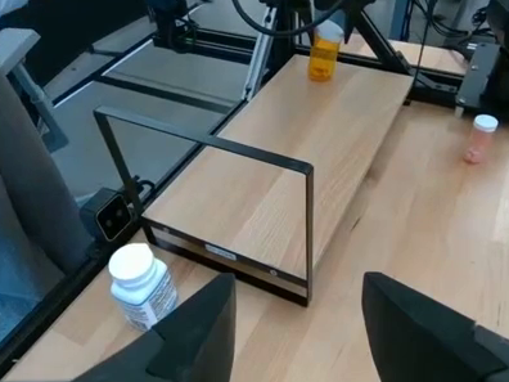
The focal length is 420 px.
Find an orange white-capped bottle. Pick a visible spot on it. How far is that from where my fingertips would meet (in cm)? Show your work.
Where the fingertips would meet: pixel (307, 291), depth ≈ 10.9 cm
Orange white-capped bottle: pixel (481, 138), depth ≈ 52.3 cm
Forward = object depth - fingertip depth = 52.3 - 10.9 = 41.4 cm
Right of the fingertips ≈ 26.1 cm
Down from the fingertips ≈ -12.3 cm
Total distance = √(forward² + right² + down²) = √(41.4² + 26.1² + (-12.3)²) = 50.5 cm
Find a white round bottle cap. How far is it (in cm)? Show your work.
Position in the image: (133, 257)
Opposite edges: (109, 262), (152, 262)
Size in the image = 152 - 109 = 43 px
True size ≈ 3.7 cm
Depth = focal length × true size / size in the image = 420 × 3.7 / 43 = 36.1 cm
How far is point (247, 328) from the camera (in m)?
0.408
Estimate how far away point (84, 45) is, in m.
2.808
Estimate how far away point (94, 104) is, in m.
2.337
